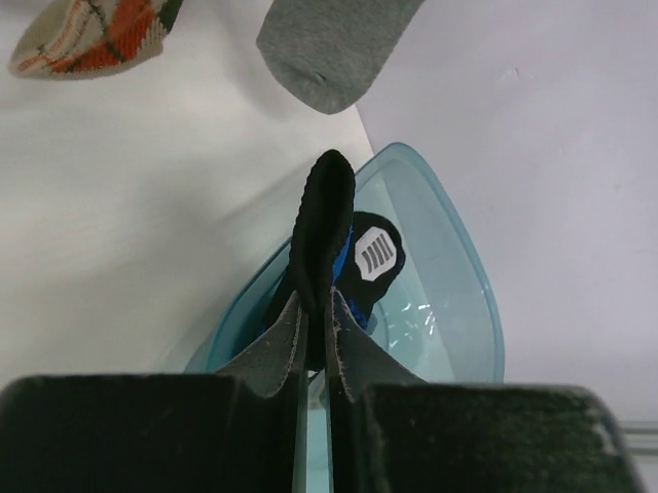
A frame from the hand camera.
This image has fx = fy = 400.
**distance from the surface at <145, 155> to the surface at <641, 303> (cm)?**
Approximately 49.1 centimeters.

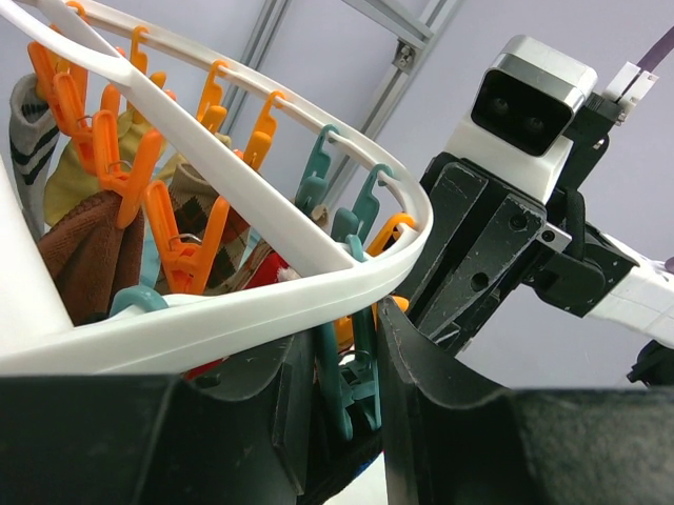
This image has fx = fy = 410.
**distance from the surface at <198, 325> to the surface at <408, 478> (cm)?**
Approximately 5.1 centimeters.

